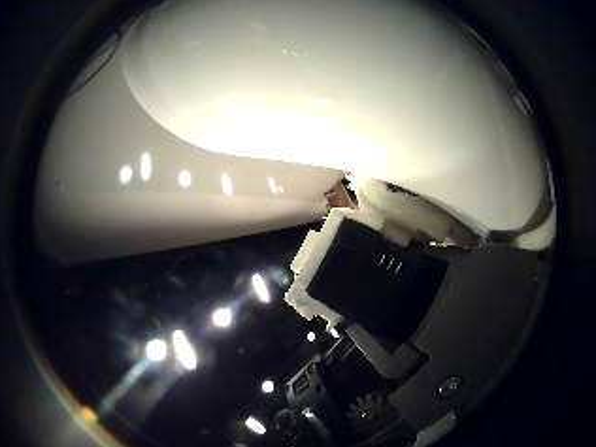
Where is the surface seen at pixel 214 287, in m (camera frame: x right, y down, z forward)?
(-1.798, 1.395, 2.625)

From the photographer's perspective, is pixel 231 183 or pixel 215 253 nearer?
pixel 231 183

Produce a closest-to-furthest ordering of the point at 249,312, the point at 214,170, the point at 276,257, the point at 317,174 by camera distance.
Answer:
the point at 214,170, the point at 317,174, the point at 249,312, the point at 276,257

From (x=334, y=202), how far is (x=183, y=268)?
3320mm

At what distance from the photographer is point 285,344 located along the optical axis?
2868 millimetres

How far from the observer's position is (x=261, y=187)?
4.492 ft

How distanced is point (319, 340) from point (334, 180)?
14.590ft

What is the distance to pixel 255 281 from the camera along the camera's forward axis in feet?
9.12

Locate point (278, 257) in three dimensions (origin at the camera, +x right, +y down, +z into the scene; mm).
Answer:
(-588, 1017, 4165)

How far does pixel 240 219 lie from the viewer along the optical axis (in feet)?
8.56

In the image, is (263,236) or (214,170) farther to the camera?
(263,236)

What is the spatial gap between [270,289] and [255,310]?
679mm

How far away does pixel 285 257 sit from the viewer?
4.32 meters

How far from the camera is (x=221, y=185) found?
104.9cm

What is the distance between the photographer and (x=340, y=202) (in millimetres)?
2356

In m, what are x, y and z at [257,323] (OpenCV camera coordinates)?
(-0.927, 2.326, 2.811)

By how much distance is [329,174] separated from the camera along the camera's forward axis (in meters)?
1.79

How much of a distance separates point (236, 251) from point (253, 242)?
23.91 inches

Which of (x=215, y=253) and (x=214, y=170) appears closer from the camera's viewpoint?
(x=214, y=170)

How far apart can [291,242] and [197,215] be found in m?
3.30

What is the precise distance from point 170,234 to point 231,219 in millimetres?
1149

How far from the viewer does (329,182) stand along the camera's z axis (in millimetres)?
2044

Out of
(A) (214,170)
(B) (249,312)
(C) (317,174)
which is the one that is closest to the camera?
(A) (214,170)
